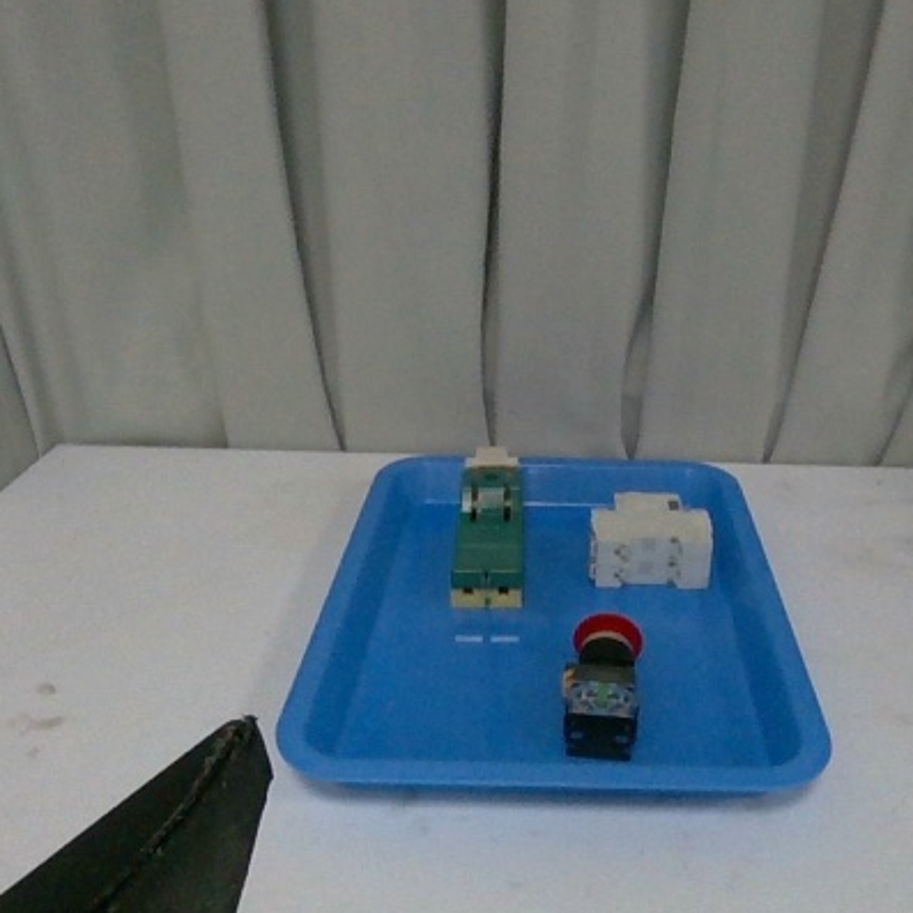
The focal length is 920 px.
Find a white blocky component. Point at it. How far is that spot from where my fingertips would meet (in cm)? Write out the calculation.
Where the fingertips would meet: pixel (622, 729), depth: about 10.2 cm
White blocky component: pixel (647, 539), depth: about 57.6 cm
Ahead = object depth - fingertip depth = 57.6 - 10.2 = 47.4 cm
Right of the fingertips: about 5.7 cm
Down from the fingertips: about -1.9 cm
Straight-line distance = sqrt(ahead^2 + right^2 + down^2) = sqrt(47.4^2 + 5.7^2 + (-1.9)^2) = 47.8 cm
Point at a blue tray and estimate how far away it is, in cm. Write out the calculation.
Pixel: (417, 693)
Opposite edges: (320, 620), (789, 629)
Apparent span = sqrt((789 - 320)^2 + (629 - 620)^2) = 469 px
True span: about 25.9 cm
Depth = focal length * true span / apparent span = 920 * 25.9 / 469 = 50.8 cm
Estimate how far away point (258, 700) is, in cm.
49.7
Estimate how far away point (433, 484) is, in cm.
67.5
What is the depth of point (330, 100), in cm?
59.8
